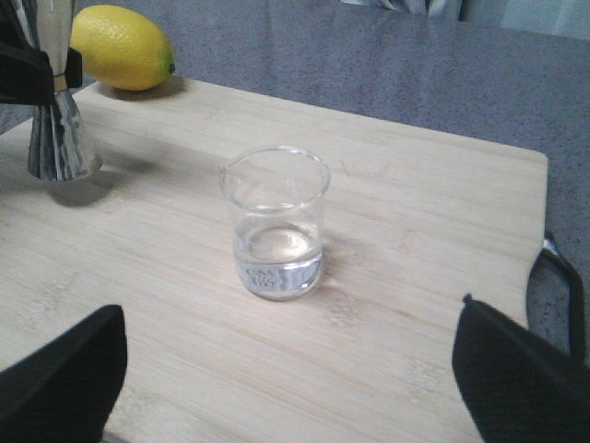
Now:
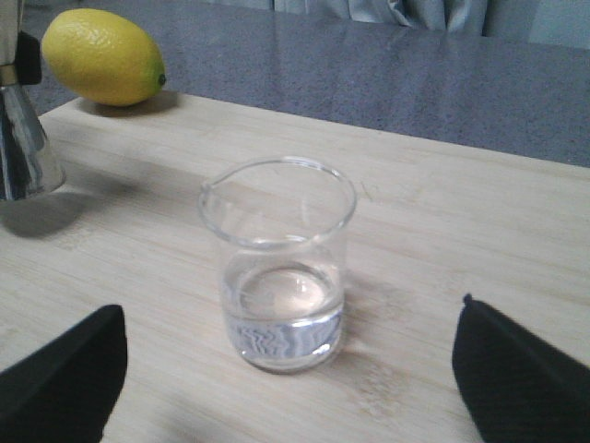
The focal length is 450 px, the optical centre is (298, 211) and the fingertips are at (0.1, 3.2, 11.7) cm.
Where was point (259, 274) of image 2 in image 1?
[261, 231]
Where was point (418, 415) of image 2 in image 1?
[371, 326]
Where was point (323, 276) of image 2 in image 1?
[307, 233]
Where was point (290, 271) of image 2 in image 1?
[283, 229]
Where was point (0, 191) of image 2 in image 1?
[53, 173]
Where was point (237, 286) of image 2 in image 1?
[246, 239]
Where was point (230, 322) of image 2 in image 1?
[241, 265]
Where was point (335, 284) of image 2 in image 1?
[315, 238]
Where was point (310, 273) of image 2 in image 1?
[297, 231]
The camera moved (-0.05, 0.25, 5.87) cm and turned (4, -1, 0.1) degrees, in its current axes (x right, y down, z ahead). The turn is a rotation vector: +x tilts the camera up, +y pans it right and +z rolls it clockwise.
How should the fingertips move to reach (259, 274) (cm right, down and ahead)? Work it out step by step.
In image 1: (261, 231)
Lens distortion: small, but the shift is too small to rely on once the turn is undone
Depth by eye ≈ 17.3 cm
Right of the camera = (x - centre x) × depth / focal length = (259 - 298) × 17.3 / 450 = -1.5 cm
Down from the camera = (y - centre y) × depth / focal length = (274 - 211) × 17.3 / 450 = 2.4 cm
Offset = (right, down, depth) - fingertips = (-1.5, 2.4, 17.3) - (0.1, 3.2, 11.7) = (-1.6, -0.8, 5.6) cm
Between the fingers? no
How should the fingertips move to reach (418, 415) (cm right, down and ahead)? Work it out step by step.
In image 1: (371, 326)
Lens distortion: small
Corrected for the turn = (371, 326) rotated by (-4, 1, -0.1) degrees = (381, 360)
Shift in y = 360 - 415 = -55 px
Pixels from centre = 360 - 211 = 149 px
Depth = (focal length × move down - pixels from centre × move ahead) / shift = (450 × 0.25 - 149 × 5.87) / (-55) = (112.5 - 874.63) / (-55) = -762.13 / (-55) = 13.9 cm
Right of the camera = (x - centre x) × depth / focal length = (418 - 298) × 13.9 / 450 = 3.7 cm
Down from the camera = (y - centre y) × depth / focal length = (415 - 211) × 13.9 / 450 = 6.3 cm
Offset = (right, down, depth) - fingertips = (3.7, 6.3, 13.9) - (0.1, 3.2, 11.7) = (3.6, 3.1, 2.2) cm
Between the fingers? no
